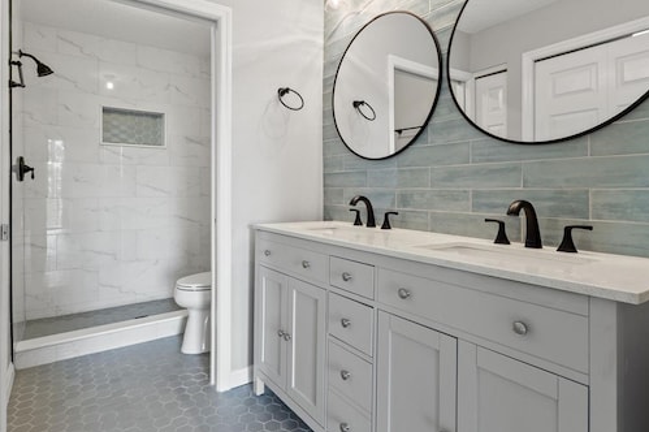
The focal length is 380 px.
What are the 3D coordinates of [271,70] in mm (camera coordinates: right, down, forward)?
(-319, -856, 2181)

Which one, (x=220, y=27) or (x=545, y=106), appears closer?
(x=545, y=106)

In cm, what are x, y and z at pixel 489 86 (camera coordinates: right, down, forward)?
(67, -53, 156)

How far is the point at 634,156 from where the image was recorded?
3.98 feet

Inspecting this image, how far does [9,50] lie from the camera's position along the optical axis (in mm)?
1746

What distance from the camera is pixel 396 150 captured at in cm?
195

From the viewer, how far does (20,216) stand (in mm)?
2631

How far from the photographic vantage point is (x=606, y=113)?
1264 mm

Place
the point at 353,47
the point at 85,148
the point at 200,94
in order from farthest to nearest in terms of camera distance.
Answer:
the point at 200,94
the point at 85,148
the point at 353,47

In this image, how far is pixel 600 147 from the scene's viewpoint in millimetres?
1282

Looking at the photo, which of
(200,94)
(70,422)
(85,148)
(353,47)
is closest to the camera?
(70,422)

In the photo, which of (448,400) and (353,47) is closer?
(448,400)

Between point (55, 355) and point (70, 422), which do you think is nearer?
point (70, 422)

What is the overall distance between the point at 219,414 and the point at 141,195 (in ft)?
7.37

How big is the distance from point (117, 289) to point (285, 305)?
2.23 metres

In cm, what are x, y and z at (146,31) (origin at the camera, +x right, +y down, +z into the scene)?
(-150, -155, 304)

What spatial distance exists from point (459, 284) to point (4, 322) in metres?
1.84

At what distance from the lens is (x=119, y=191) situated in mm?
3267

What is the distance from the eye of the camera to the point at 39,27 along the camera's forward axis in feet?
9.26

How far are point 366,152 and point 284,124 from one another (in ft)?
1.77

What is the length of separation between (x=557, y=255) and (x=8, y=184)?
221cm

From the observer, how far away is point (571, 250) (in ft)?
4.23

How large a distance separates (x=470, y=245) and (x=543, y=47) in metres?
0.77
